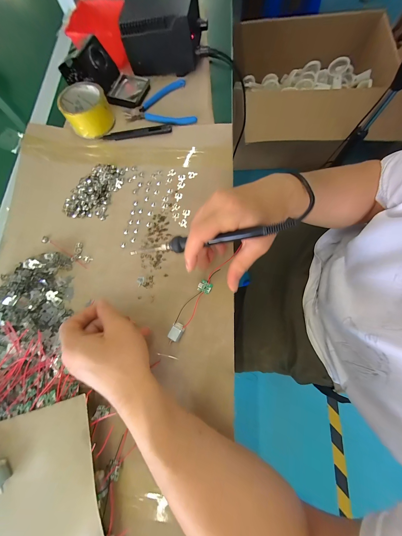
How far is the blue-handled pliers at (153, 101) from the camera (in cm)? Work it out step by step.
Edge pixels: (126, 117), (197, 117)
Actual size parallel to the image plane ≈ 14.6 cm
Size in the image = 197 − 126 = 71 px
Focal length ≈ 200 px
Depth = focal length × actual size ÷ size in the image = 200 × 14.6 ÷ 71 = 41.1 cm
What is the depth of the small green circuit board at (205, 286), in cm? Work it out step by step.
Edge pixels: (198, 283), (211, 290)
Actual size parallel to the image plane ≈ 2.2 cm
Size in the image = √((211 − 198)² + (290 − 283)²) = 15 px
Depth = focal length × actual size ÷ size in the image = 200 × 2.2 ÷ 15 = 29.3 cm
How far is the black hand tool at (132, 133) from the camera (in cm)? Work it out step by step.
Edge pixels: (101, 138), (171, 128)
Actual size parallel to the image plane ≈ 13.9 cm
Size in the image = √((171 − 101)² + (138 − 128)²) = 71 px
Depth = focal length × actual size ÷ size in the image = 200 × 13.9 ÷ 71 = 39.2 cm
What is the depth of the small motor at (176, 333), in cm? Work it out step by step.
Edge pixels: (181, 323), (171, 341)
Actual size parallel to the image plane ≈ 2.9 cm
Size in the image = √((181 − 171)² + (341 − 323)²) = 21 px
Depth = focal length × actual size ÷ size in the image = 200 × 2.9 ÷ 21 = 27.6 cm
